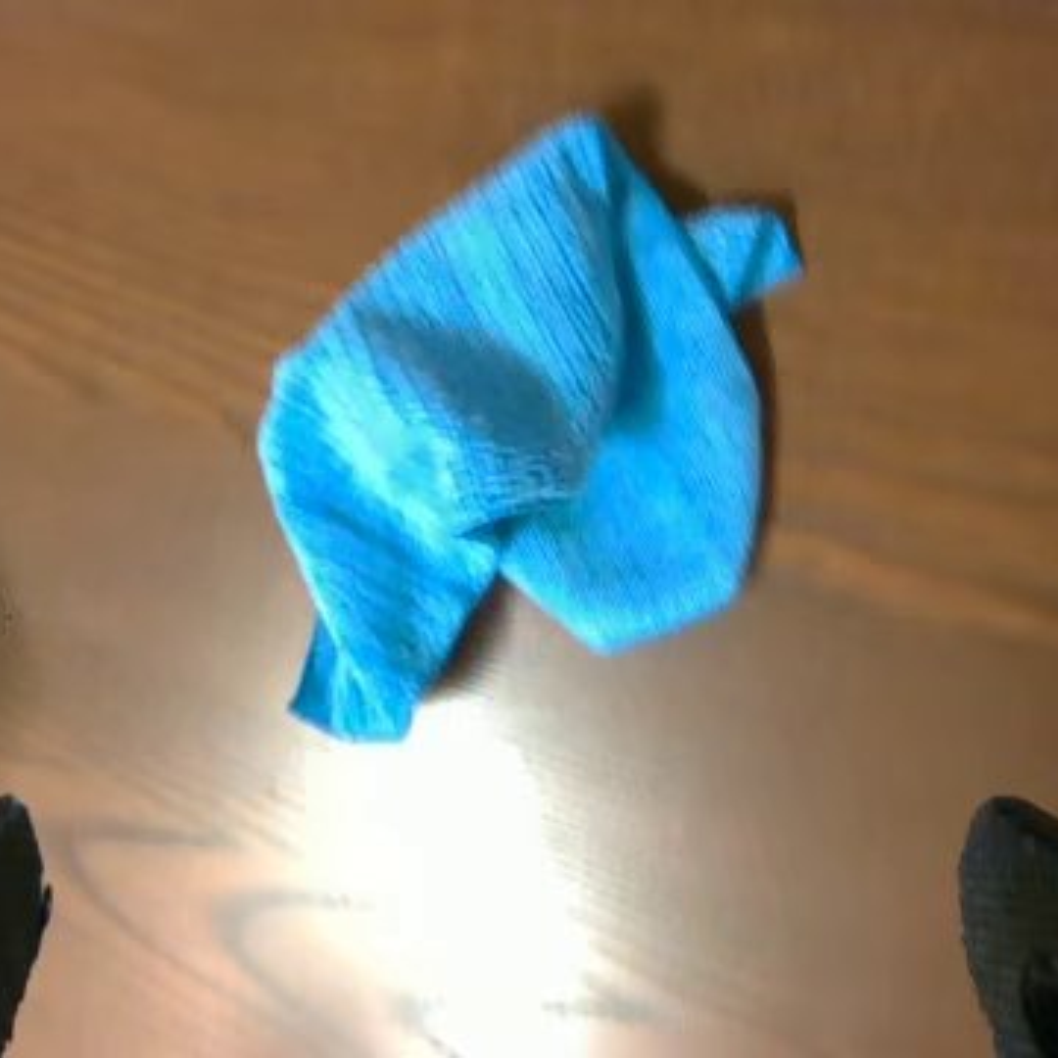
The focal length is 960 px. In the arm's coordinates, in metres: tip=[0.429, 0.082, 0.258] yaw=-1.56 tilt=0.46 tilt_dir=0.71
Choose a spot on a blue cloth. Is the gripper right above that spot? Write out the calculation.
Blue cloth: at (509, 436)
Going straight down, the gripper lands at: (710, 569)
Error right in the image ≈ -0.063 m
Error up in the image ≈ 0.046 m
Image right, in the arm's axes = (cos(yaw), sin(yaw)) = (cos(-1.56), sin(-1.56)) = (0.011, -1.000)
Image up, in the arm's axes = (-sin(yaw), cos(yaw)) = (1.000, 0.011)
Move = error right × image right + error up × image up = -0.063 × (0.011, -1.000) + 0.046 × (1.000, 0.011) = (0.045, 0.064) m
New position = tip + move = (0.429, 0.082) + (0.045, 0.064) = (0.474, 0.146) m
Distance to move = √(0.045² + 0.064²) = 0.078 m
Lined up (within 0.02 m)? 0.078 ≥ 0.02, so no
